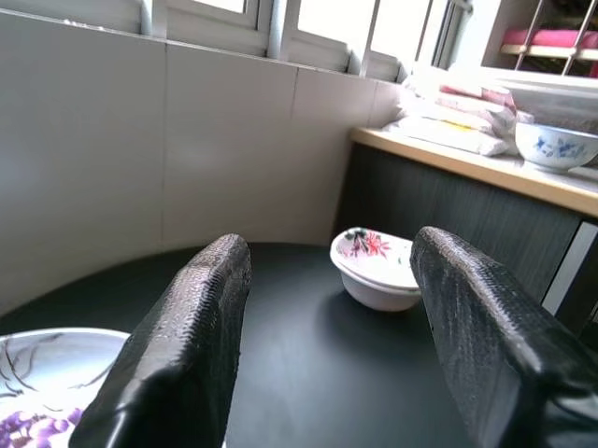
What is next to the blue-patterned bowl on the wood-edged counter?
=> A stack of plastic packages
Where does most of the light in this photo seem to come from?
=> The windows at the top
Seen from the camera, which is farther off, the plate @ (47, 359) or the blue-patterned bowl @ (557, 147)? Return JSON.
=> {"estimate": "blue-patterned bowl"}
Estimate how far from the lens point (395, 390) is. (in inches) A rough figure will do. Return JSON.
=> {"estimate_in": 13}
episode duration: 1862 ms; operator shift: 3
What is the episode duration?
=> 1862 ms
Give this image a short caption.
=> Robot gripper over a dark table with dishes
